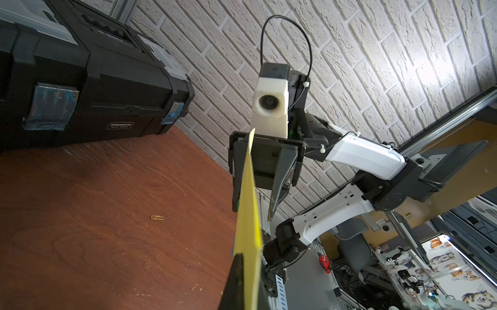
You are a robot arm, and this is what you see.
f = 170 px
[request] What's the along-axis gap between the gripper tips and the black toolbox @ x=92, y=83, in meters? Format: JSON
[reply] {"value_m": 0.215}
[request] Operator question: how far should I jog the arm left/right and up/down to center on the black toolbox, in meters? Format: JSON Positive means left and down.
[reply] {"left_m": 0.224, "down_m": -0.067}
